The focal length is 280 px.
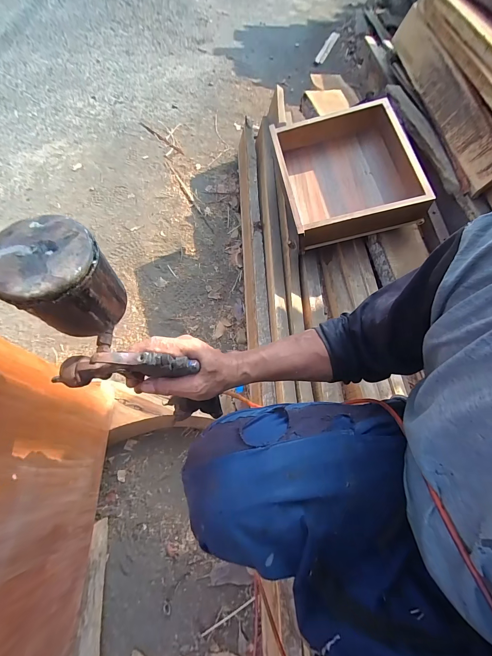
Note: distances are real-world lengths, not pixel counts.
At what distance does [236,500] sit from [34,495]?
0.367 metres

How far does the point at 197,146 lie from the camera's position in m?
1.461

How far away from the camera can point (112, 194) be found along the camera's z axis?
128.2 centimetres

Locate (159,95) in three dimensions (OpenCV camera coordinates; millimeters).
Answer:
(-535, -1462, 1724)

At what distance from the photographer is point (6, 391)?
1.266ft

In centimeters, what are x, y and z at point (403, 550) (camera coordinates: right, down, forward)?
(19.4, 27.1, 34.9)

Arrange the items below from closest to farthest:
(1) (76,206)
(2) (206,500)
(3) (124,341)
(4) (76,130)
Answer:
(2) (206,500) < (3) (124,341) < (1) (76,206) < (4) (76,130)

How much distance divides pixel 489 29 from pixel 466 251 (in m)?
1.119

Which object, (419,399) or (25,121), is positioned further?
(25,121)

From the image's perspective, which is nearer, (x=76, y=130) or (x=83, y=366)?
(x=83, y=366)

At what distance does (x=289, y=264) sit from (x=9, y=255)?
0.713m

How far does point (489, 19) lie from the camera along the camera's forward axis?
2.563 feet

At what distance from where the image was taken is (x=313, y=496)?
273mm

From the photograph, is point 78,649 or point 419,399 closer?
point 419,399

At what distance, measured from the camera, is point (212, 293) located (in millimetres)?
1036

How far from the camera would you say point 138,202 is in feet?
4.100

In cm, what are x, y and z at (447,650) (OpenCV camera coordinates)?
(20.4, 32.3, 28.9)

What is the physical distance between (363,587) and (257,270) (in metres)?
0.760

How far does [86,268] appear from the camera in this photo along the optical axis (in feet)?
0.736

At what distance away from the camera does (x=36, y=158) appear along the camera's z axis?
1.387 m

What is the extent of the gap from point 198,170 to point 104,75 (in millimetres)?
1315

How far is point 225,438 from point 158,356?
0.362 ft

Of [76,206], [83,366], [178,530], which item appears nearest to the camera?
[83,366]
